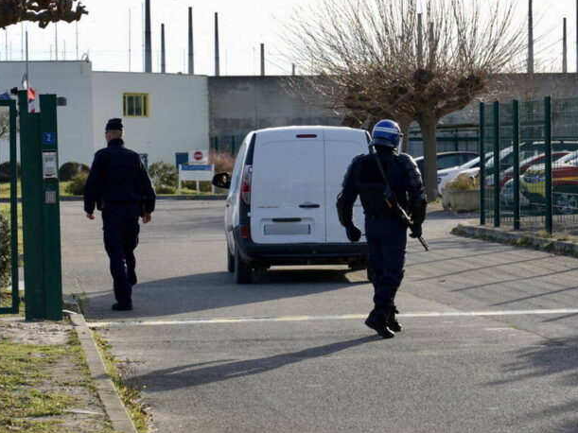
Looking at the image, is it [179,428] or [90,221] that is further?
[90,221]

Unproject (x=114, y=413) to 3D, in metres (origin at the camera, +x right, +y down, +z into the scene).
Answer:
(-0.93, 1.05, 6.59)

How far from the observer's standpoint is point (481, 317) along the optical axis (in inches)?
435

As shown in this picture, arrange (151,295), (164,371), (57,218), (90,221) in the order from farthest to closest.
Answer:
(90,221)
(151,295)
(57,218)
(164,371)

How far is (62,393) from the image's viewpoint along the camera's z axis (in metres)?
7.18

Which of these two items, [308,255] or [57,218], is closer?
[57,218]

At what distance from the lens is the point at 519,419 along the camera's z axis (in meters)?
6.70

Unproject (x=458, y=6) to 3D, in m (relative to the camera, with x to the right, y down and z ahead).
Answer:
(4.80, -5.97, 34.72)

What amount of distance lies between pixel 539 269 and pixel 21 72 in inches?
1744

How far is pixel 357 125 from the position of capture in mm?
36613

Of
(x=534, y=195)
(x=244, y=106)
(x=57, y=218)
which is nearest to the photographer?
(x=57, y=218)

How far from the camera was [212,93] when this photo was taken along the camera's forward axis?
195ft

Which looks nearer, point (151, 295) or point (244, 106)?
point (151, 295)

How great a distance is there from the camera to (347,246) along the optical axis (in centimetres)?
1407

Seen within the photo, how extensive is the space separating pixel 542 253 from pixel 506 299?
17.9 feet

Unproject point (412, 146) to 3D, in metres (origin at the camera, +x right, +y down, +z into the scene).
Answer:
(5.13, -2.92, 50.74)

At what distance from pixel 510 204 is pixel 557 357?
12858 millimetres

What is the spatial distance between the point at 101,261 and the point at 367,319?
28.8 feet

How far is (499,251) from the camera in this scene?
59.7 ft

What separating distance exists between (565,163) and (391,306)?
1006 cm

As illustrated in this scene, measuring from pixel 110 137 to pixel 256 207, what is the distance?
7.58 ft

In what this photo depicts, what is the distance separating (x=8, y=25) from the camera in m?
9.81

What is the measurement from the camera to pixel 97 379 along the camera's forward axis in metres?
7.67
